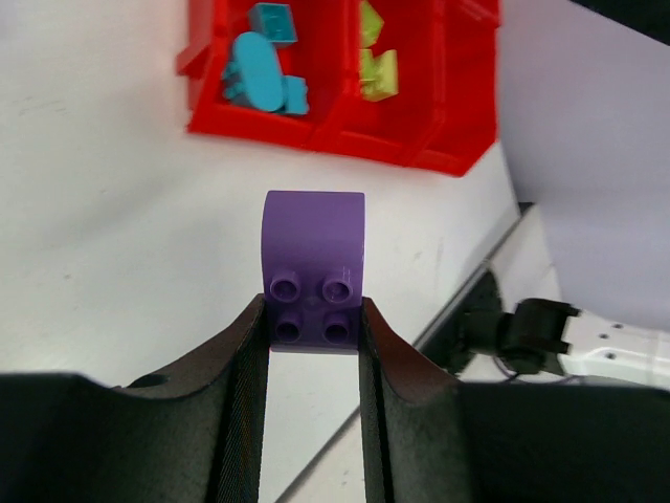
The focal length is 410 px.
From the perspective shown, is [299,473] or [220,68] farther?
[299,473]

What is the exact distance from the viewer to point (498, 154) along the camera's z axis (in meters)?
0.652

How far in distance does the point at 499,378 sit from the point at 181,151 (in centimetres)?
60.1

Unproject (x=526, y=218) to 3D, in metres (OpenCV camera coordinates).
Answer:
(0.330, -0.061, 0.699)

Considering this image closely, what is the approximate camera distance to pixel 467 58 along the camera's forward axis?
50.5 cm

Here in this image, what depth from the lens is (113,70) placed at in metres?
0.293

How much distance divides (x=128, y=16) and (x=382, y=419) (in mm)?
341

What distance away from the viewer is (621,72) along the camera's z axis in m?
0.534

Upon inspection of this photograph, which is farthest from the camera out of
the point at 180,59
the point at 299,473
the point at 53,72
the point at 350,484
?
the point at 350,484

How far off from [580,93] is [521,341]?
1.210 ft

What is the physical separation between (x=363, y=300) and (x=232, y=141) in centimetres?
26.0

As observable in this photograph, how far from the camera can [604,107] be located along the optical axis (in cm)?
56.8

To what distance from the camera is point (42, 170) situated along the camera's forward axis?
10.54 inches

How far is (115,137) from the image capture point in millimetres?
296

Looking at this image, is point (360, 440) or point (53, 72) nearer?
point (53, 72)

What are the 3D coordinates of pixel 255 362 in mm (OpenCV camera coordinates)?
(-20, 28, 107)

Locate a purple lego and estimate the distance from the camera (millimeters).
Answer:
[315,268], 126 millimeters

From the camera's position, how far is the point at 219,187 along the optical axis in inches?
13.69
